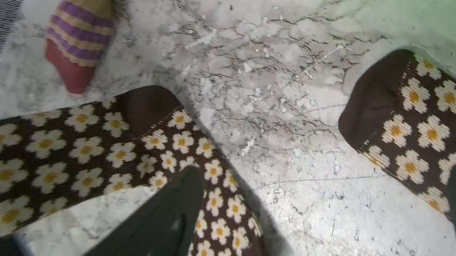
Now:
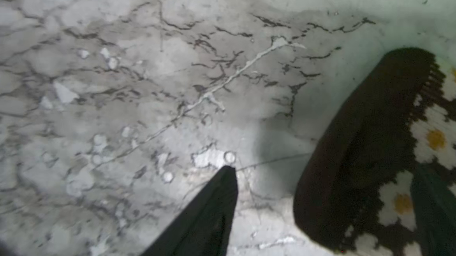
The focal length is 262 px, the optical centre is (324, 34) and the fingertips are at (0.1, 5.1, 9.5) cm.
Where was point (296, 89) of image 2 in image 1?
[346, 70]
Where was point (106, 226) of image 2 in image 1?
[255, 131]
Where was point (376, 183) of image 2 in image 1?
[382, 119]
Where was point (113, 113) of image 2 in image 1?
[265, 77]
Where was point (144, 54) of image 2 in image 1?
[280, 51]
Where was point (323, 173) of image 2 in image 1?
[352, 110]
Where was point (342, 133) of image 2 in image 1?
[362, 90]
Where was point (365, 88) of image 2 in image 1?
[374, 67]
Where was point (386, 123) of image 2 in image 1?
[386, 86]
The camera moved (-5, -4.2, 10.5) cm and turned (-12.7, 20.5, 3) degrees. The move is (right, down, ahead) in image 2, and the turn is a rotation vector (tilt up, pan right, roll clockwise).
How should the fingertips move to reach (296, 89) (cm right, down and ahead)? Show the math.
In image 1: (346, 70)
Lens distortion: small
With the camera's turn undone = (346, 70) rotated by (12.7, -20.5, -3) degrees = (251, 13)
Parallax in y = 13 − 89 = -76 px
Pixels from centre = 13 − 34 = -21 px
Depth = (focal length × move down − pixels from centre × move ahead) ÷ parallax = (262 × (-4.2) − (-21) × 10.5) ÷ (-76) = (-1100.4 − (-220.5)) ÷ (-76) = -879.9 ÷ (-76) = 11.6 cm
Right of the camera = (x − centre x) × depth ÷ focal length = (296 − 324) × 11.6 ÷ 262 = -1.2 cm
Down from the camera = (y − centre y) × depth ÷ focal length = (89 − 34) × 11.6 ÷ 262 = 2.4 cm
From the fingertips = (right, down, depth) − fingertips = (-1.2, 2.4, 11.6) − (0.1, 5.1, 9.5) = (-1.3, -2.7, 2.1) cm
Would the fingertips close on that exact spot? no
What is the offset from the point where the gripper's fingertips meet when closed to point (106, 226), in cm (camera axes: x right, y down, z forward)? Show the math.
In image 1: (255, 131)
Lens distortion: small
With the camera's turn undone = (255, 131) rotated by (12.7, -20.5, -3) degrees = (152, 86)
Parallax in y = 86 − 226 = -140 px
Pixels from centre = 86 − 34 = 52 px
Depth = (focal length × move down − pixels from centre × move ahead) ÷ parallax = (262 × (-4.2) − 52 × 10.5) ÷ (-140) = (-1100.4 − 546) ÷ (-140) = -1646.4 ÷ (-140) = 11.8 cm
Right of the camera ≈ -9.8 cm
Down from the camera ≈ 8.1 cm
From the fingertips = (right, down, depth) − fingertips = (-9.8, 8.1, 11.8) − (0.1, 5.1, 9.5) = (-9.9, 3.0, 2.3) cm
Would the fingertips close on that exact spot? no
